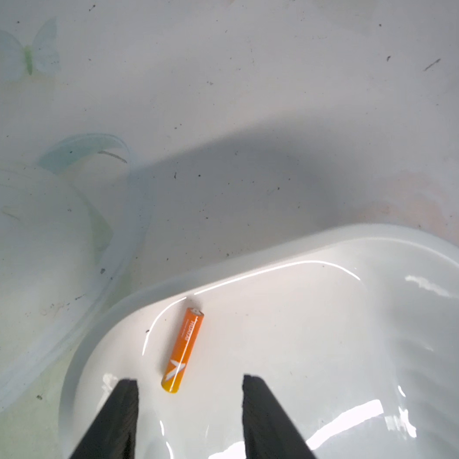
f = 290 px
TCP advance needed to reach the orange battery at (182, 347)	4.7 cm
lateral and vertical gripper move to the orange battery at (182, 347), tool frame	left: 0.5 cm, down: 4.5 cm
